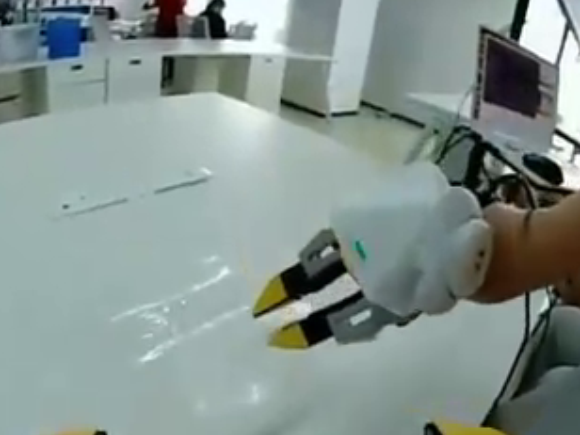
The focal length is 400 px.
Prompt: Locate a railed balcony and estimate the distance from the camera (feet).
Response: This image doesn't seem to have a railed balcony in it.

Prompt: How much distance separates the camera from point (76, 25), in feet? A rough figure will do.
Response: About 7ft.

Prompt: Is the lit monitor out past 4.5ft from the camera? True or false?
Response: False.

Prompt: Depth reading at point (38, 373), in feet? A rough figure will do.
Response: About 1ft.

